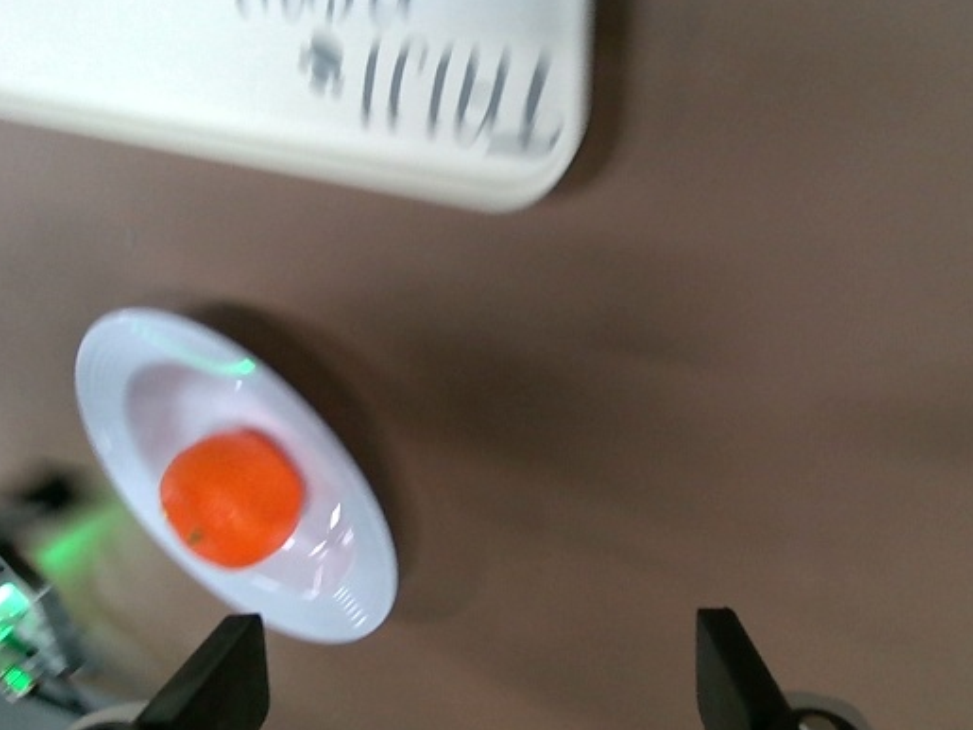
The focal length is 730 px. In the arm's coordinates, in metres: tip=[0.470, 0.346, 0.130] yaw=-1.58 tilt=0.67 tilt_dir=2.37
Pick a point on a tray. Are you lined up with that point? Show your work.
Tray: pixel (492, 182)
Spot straight below the gripper: (676, 338)
Gap right in the picture ≈ -0.069 m
Gap up in the picture ≈ 0.049 m
Picture right, in the arm's axes = (cos(yaw), sin(yaw)) = (cos(-1.58), sin(-1.58)) = (-0.009, -1.000)
Picture up, in the arm's axes = (-sin(yaw), cos(yaw)) = (1.000, -0.009)
Move = gap right × picture right + gap up × picture up = -0.069 × (-0.009, -1.000) + 0.049 × (1.000, -0.009) = (0.050, 0.069) m
New position = tip + move = (0.470, 0.346) + (0.050, 0.069) = (0.520, 0.415) m
Length of the move = √(0.050² + 0.069²) = 0.085 m
Lined up (within 0.02 m)? 0.085 ≥ 0.02, so no
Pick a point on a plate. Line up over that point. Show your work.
Plate: pixel (133, 371)
Spot straight below the gripper: (676, 338)
Gap right in the picture ≈ -0.277 m
Gap up in the picture ≈ -0.077 m
Picture right, in the arm's axes = (cos(yaw), sin(yaw)) = (cos(-1.58), sin(-1.58)) = (-0.009, -1.000)
Picture up, in the arm's axes = (-sin(yaw), cos(yaw)) = (1.000, -0.009)
Move = gap right × picture right + gap up × picture up = -0.277 × (-0.009, -1.000) + (-0.077) × (1.000, -0.009) = (-0.075, 0.278) m
New position = tip + move = (0.470, 0.346) + (-0.075, 0.278) = (0.395, 0.624) m
Length of the move = √((-0.075)² + 0.278²) = 0.288 m
Lined up before moving (within 0.02 m)? 0.288 ≥ 0.02, so no
